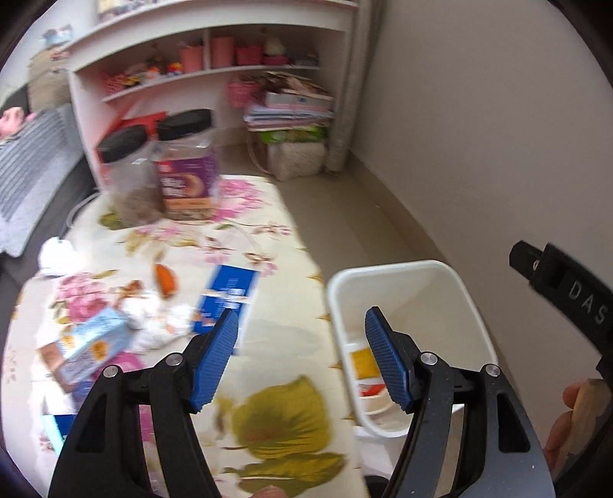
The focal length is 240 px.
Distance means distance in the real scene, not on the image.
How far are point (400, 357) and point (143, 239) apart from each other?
1.283ft

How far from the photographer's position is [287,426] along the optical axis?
0.605ft

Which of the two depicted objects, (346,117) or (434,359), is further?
(346,117)

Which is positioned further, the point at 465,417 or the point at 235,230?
the point at 235,230

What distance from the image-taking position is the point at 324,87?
0.80m

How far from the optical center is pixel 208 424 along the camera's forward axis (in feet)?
0.58

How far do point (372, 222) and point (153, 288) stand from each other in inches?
27.84

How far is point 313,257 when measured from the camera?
0.68 m

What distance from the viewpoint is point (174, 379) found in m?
0.06

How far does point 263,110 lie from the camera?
71.9 cm

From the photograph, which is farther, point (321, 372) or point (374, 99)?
point (374, 99)

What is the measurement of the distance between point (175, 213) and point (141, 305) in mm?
188

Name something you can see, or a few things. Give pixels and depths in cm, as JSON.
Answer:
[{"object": "floral-cloth table", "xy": [275, 332], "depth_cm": 25.2}, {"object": "blue packet", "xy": [225, 299], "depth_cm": 25.4}, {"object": "bag", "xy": [291, 135], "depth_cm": 79.1}, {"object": "orange scrap", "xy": [165, 278], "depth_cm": 26.3}, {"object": "bin", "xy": [417, 269], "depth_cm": 33.4}, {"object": "yellow wrapper", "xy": [364, 364], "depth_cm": 45.7}]

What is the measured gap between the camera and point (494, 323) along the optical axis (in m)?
0.43

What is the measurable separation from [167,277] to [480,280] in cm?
66.6

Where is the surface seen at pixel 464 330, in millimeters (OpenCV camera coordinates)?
(252, 119, 288)

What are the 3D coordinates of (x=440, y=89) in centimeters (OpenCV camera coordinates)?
(38.0, -45.4, 44.9)

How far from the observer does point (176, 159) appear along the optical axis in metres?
0.28
